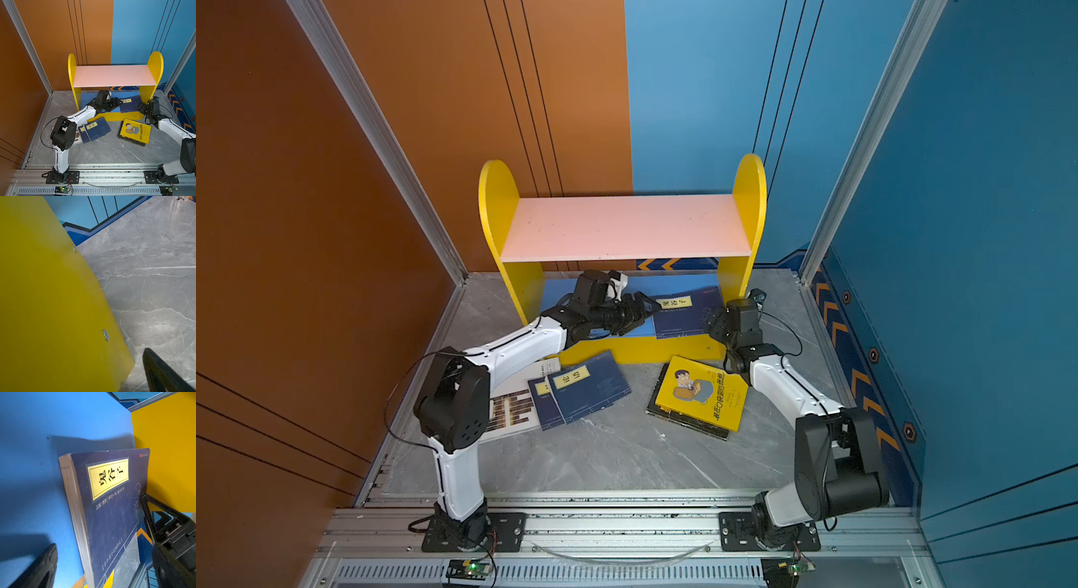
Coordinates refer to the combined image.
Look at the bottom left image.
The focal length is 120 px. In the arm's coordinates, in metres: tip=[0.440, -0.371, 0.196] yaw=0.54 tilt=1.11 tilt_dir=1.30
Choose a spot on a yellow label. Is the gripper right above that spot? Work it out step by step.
Yellow label: at (108, 478)
Spot straight below the gripper: (83, 546)
Gap right in the image ≈ 0.023 m
Gap up in the image ≈ 0.058 m
Image right, in the arm's axes = (cos(yaw), sin(yaw)) = (cos(0.54), sin(0.54)) = (0.858, 0.514)
Image up, in the arm's axes = (-sin(yaw), cos(yaw)) = (-0.514, 0.858)
Move = gap right × image right + gap up × image up = 0.023 × (0.858, 0.514) + 0.058 × (-0.514, 0.858) = (-0.010, 0.062) m
New position = tip + move = (0.440, -0.371) + (-0.010, 0.062) = (0.430, -0.309) m
Length of the move = √((-0.010)² + 0.062²) = 0.063 m
Lined up (within 0.02 m)? 0.063 ≥ 0.02, so no
